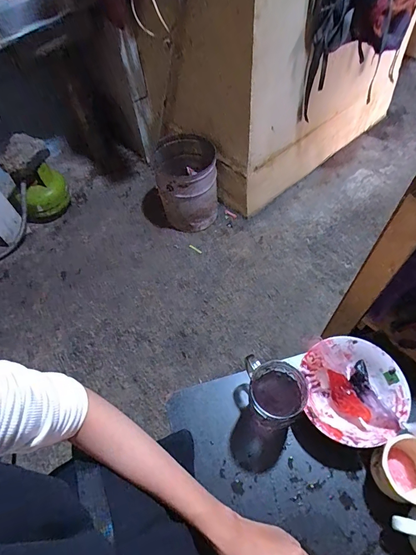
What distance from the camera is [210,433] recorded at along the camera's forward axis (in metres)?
0.539

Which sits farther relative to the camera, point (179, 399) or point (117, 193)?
point (117, 193)

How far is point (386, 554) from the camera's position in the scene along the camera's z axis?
0.450 m

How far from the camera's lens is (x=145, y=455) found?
37.8 centimetres

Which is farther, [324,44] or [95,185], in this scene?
[95,185]

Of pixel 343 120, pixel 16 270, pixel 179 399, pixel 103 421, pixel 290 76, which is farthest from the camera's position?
pixel 343 120

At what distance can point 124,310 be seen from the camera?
144.0cm

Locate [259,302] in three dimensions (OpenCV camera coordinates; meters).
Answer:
(0.217, 0.106, 1.447)

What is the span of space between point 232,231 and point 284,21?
2.726 ft

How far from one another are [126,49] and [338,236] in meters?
1.597

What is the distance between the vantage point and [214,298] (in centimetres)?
147.2

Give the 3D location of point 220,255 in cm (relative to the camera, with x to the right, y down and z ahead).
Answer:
(5.8, -10.4, 159.1)

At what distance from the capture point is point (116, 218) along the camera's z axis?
5.464 feet

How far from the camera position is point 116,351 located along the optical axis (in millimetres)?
1356

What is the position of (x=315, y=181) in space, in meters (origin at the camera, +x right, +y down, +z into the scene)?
(0.585, -0.524, 1.881)

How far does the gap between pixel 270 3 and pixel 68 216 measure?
121.1 centimetres

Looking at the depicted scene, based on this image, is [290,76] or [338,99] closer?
[290,76]

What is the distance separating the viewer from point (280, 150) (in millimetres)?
1626

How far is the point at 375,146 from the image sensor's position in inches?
77.60

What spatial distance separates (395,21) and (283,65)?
40.5 centimetres

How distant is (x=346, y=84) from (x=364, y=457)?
168.1cm

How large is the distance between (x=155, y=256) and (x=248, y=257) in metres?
0.425

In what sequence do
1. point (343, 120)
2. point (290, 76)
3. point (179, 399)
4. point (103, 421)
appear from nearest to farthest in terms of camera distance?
1. point (103, 421)
2. point (179, 399)
3. point (290, 76)
4. point (343, 120)
